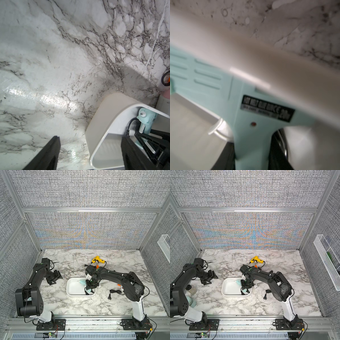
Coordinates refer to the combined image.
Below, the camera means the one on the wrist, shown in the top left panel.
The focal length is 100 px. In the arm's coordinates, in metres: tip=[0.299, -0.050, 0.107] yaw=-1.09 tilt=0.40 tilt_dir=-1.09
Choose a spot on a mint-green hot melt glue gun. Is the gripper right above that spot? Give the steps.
Mint-green hot melt glue gun: at (146, 117)
Going straight down, the gripper lands at: (68, 92)
Gap right in the picture ≈ 0.181 m
Gap up in the picture ≈ -0.088 m
Picture right, in the arm's axes = (cos(yaw), sin(yaw)) = (cos(-1.09), sin(-1.09)) = (0.462, -0.887)
Picture up, in the arm's axes = (-sin(yaw), cos(yaw)) = (0.887, 0.462)
Move = gap right × picture right + gap up × picture up = 0.181 × (0.462, -0.887) + (-0.088) × (0.887, 0.462) = (0.006, -0.201) m
Target = tip + move = (0.299, -0.050) + (0.006, -0.201) = (0.305, -0.251) m
Length of the move = √(0.006² + (-0.201)²) = 0.201 m
Lined up (within 0.02 m)? 0.201 ≥ 0.02, so no
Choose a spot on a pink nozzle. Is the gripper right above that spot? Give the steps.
Pink nozzle: at (169, 94)
Going straight down, the gripper lands at: (68, 92)
Gap right in the picture ≈ 0.276 m
Gap up in the picture ≈ -0.053 m
Picture right, in the arm's axes = (cos(yaw), sin(yaw)) = (cos(-1.09), sin(-1.09)) = (0.462, -0.887)
Picture up, in the arm's axes = (-sin(yaw), cos(yaw)) = (0.887, 0.462)
Move = gap right × picture right + gap up × picture up = 0.276 × (0.462, -0.887) + (-0.053) × (0.887, 0.462) = (0.081, -0.269) m
Target = tip + move = (0.299, -0.050) + (0.081, -0.269) = (0.380, -0.319) m
Length of the move = √(0.081² + (-0.269)²) = 0.281 m
Lined up (within 0.02 m)? 0.281 ≥ 0.02, so no
